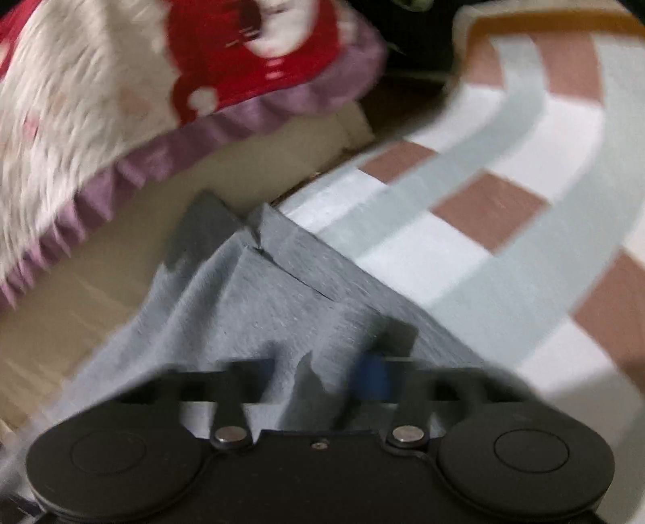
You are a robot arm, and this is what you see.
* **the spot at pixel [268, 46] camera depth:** 22.9 cm.
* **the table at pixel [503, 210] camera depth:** 18.6 cm.
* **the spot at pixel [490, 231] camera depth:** 18.2 cm.
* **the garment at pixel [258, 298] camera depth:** 23.5 cm.
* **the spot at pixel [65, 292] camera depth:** 31.6 cm.
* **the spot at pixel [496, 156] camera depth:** 22.2 cm.
